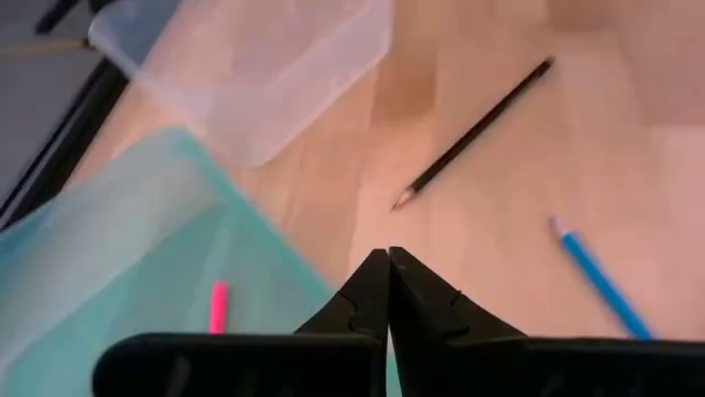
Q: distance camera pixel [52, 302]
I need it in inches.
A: Maybe 8.7 inches.
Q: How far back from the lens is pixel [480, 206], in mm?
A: That's 225 millimetres.
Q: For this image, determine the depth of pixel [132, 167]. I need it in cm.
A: Close to 20.6 centimetres.
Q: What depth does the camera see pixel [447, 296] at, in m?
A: I'd estimate 0.072 metres.
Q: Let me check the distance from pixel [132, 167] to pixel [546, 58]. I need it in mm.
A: The distance is about 304 millimetres.
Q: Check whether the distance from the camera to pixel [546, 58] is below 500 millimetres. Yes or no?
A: yes
